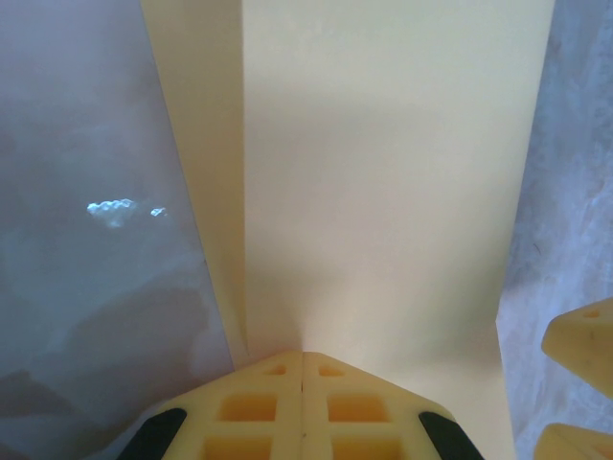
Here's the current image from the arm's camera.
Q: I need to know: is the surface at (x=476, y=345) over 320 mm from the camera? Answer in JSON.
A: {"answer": false}
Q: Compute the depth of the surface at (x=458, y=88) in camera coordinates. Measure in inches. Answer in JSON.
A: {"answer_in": 4.9}
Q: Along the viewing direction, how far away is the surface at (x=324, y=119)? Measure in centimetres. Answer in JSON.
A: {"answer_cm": 9.0}
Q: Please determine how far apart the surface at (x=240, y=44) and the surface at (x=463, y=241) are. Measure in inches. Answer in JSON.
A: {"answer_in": 4.1}
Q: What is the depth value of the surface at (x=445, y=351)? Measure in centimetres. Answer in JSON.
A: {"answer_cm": 13.9}
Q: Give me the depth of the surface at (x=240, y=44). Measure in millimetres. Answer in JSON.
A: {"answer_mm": 74}
